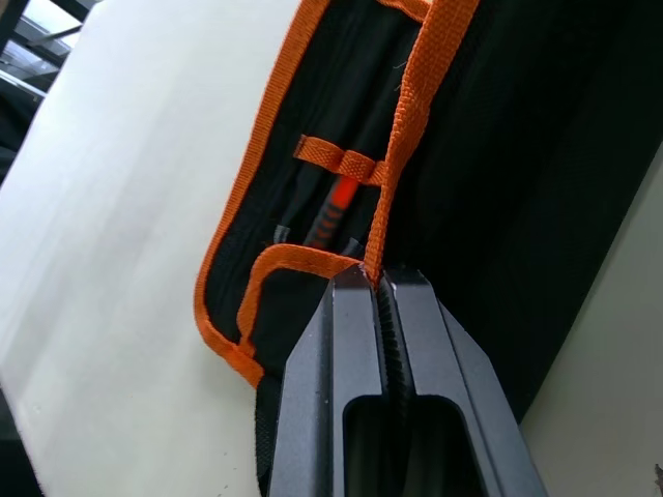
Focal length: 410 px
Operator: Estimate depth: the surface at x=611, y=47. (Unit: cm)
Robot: 10.1 cm
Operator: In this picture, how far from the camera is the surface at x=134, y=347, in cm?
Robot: 21.0 cm
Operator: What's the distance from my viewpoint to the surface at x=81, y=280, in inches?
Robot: 10.3 in
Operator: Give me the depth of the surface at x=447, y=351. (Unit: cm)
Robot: 6.6 cm
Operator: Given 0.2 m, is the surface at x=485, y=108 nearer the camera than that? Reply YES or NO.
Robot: YES
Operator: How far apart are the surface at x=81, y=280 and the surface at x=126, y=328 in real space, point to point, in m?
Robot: 0.072 m
